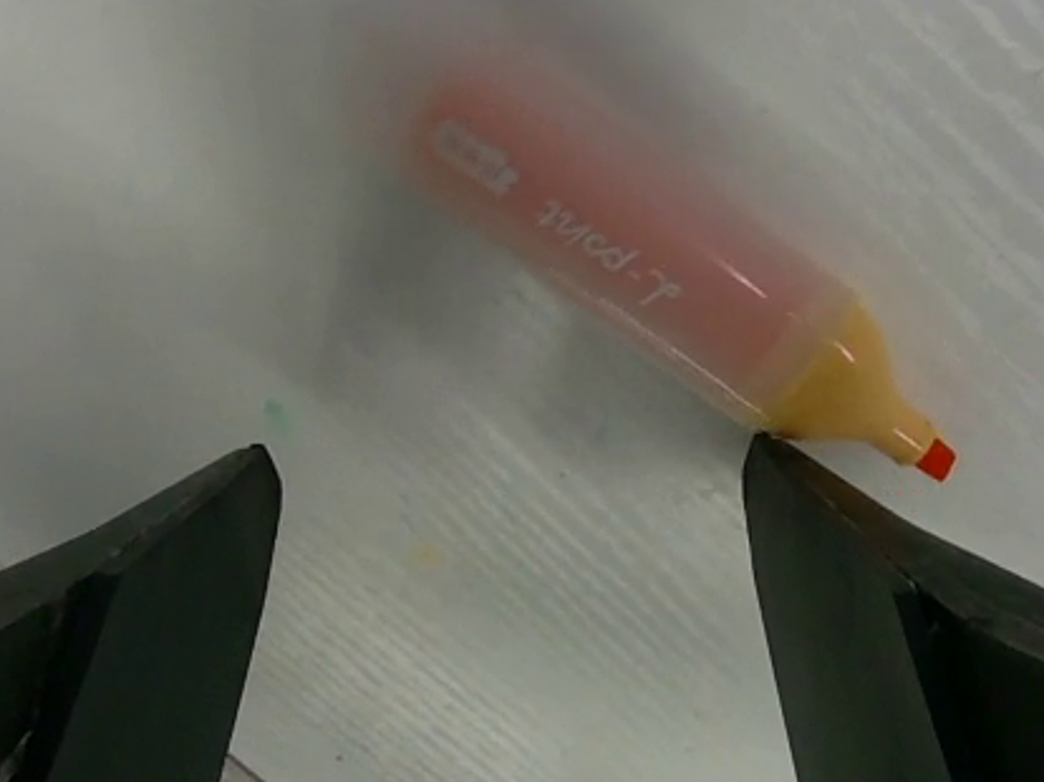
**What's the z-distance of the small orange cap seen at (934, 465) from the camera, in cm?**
14.2

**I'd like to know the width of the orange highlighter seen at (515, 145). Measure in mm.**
23

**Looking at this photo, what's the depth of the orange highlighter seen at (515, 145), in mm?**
134

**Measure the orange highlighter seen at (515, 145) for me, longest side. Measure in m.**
0.091

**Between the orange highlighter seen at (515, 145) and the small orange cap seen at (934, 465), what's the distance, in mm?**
75

